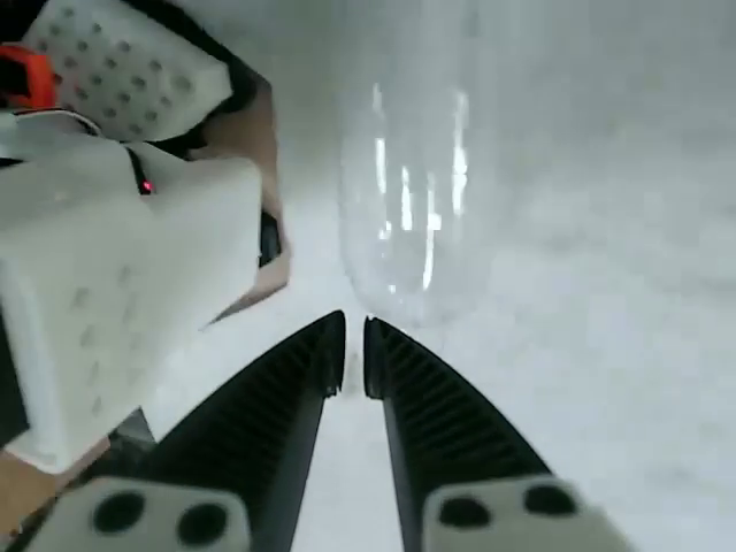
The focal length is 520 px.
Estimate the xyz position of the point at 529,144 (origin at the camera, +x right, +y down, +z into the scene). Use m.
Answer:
(0.048, -0.036, 0.149)

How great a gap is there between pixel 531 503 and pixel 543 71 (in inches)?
4.38

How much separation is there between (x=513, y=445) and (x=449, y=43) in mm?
110

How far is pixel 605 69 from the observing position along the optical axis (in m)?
0.14

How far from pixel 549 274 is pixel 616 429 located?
0.06 meters

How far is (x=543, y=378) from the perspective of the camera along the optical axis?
18.2 centimetres

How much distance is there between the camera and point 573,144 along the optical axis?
14.6cm

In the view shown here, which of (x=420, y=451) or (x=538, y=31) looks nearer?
(x=420, y=451)

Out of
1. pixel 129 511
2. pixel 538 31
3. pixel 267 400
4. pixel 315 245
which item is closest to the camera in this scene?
pixel 129 511

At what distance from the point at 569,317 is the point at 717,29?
0.09 meters

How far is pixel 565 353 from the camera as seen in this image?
0.17 metres

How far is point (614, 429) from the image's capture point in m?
0.18

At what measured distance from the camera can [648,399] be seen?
17.0cm

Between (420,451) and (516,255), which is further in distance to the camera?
(516,255)

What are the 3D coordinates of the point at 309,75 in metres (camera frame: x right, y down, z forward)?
(-0.016, -0.063, 0.168)

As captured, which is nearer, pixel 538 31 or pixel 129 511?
pixel 129 511

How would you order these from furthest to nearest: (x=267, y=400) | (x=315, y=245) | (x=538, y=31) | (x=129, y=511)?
(x=315, y=245) → (x=538, y=31) → (x=267, y=400) → (x=129, y=511)

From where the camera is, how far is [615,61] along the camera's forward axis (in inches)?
5.33

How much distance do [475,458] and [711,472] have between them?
0.13 metres

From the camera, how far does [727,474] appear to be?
0.17m

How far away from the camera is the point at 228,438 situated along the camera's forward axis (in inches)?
3.63

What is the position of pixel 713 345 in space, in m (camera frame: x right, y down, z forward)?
(0.105, 0.022, 0.157)
